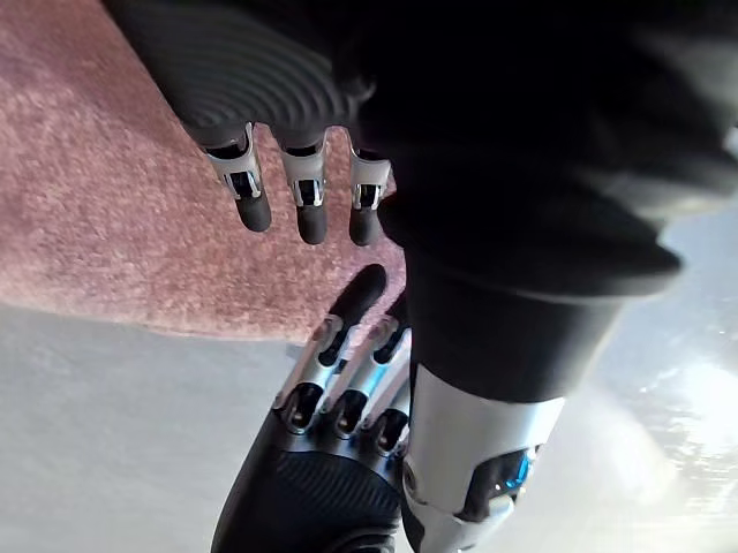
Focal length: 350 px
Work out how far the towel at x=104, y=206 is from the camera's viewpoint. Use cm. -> About 22.4 centimetres.
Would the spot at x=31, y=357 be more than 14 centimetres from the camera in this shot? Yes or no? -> Yes.
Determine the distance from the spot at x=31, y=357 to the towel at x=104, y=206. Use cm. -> About 18.4 centimetres.
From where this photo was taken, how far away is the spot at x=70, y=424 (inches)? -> About 14.1 inches.
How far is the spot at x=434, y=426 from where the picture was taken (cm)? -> About 7.3 centimetres.
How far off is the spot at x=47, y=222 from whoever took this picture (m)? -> About 0.224 metres.
